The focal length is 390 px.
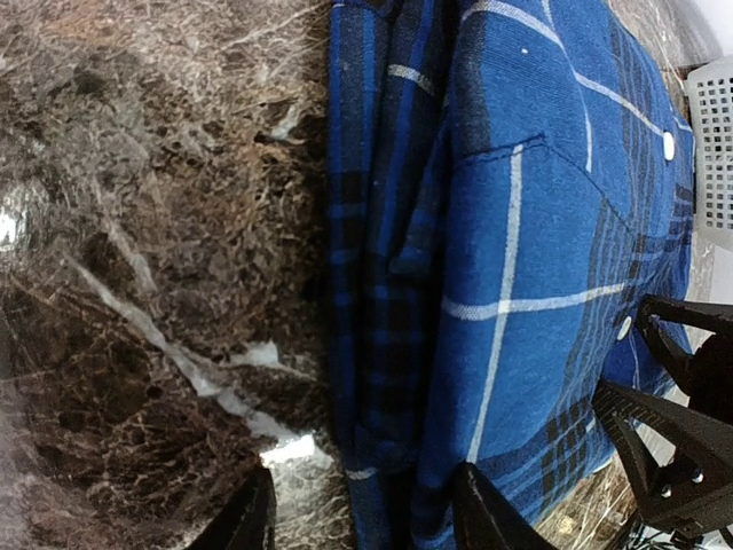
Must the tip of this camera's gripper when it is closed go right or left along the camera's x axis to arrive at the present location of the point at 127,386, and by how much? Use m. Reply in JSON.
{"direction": "left", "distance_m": 0.053}

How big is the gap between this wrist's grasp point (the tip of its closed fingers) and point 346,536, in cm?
4.1

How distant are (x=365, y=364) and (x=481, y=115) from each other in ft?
0.20

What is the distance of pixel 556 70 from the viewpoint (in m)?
0.07

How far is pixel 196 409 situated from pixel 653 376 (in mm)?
236

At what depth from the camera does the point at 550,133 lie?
7.7 cm

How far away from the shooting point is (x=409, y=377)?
0.298ft

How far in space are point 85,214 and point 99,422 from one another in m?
0.05

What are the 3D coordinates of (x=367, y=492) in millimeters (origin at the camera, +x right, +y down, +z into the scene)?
(3, 63, 103)

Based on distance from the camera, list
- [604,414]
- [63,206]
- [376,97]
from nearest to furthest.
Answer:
[63,206] → [376,97] → [604,414]

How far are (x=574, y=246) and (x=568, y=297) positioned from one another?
0.045 feet

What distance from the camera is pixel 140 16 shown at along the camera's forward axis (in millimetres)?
64

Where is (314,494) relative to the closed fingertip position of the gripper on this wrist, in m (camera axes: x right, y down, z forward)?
(-0.015, 0.011, 0.012)

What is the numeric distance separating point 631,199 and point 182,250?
137 mm

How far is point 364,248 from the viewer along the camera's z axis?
88 mm

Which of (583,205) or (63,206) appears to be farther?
(583,205)

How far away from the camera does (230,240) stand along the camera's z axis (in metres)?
0.08

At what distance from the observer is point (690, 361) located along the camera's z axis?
0.558 ft

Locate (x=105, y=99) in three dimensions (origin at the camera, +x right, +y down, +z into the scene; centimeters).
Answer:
(-5.2, -3.7, 6.5)

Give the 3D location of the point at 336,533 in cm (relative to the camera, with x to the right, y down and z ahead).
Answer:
(-0.7, 8.5, 11.1)

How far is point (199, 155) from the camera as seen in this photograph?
0.08 metres

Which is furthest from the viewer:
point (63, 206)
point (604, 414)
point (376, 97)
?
point (604, 414)

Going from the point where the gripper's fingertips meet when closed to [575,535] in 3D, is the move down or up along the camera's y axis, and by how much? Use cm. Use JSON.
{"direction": "down", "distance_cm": 17.2}

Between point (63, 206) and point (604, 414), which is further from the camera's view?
point (604, 414)

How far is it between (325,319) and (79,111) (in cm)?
7.6

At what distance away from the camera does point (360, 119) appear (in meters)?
0.09

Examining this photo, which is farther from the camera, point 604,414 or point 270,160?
point 604,414
